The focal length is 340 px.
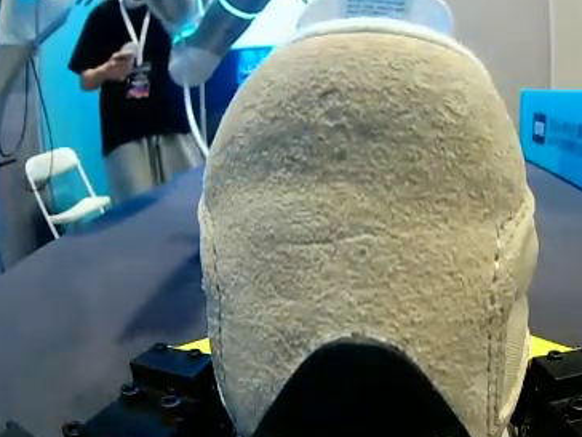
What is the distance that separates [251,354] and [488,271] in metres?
0.048

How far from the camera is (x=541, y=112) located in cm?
44.0

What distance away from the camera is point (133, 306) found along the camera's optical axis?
0.198m

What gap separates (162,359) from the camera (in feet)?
0.277

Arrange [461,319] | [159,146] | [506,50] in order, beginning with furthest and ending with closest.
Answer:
[506,50] → [159,146] → [461,319]

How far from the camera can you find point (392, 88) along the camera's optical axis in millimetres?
54

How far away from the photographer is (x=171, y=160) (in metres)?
1.251

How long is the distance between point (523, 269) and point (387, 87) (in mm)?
45

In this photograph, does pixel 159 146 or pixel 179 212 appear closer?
pixel 179 212

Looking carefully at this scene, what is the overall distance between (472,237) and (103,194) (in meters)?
2.680

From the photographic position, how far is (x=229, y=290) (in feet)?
0.221

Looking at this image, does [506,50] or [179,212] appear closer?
[179,212]

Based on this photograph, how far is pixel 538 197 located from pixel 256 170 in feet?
1.287

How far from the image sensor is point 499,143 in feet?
0.178

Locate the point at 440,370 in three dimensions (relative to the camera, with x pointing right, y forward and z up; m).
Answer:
(0.025, 0.051, -0.028)

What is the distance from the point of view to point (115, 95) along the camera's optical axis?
3.426ft

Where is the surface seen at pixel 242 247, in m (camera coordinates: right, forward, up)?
(-0.010, 0.066, -0.006)

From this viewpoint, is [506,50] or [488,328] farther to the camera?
[506,50]

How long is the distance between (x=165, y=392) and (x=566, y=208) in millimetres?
389

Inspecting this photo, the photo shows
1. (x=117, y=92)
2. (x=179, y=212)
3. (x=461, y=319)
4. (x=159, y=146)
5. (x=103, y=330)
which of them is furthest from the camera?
(x=159, y=146)

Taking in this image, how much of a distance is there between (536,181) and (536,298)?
32.5cm

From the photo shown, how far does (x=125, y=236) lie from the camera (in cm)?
31.8

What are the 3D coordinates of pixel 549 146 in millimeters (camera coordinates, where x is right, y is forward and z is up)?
(414, 421, 120)
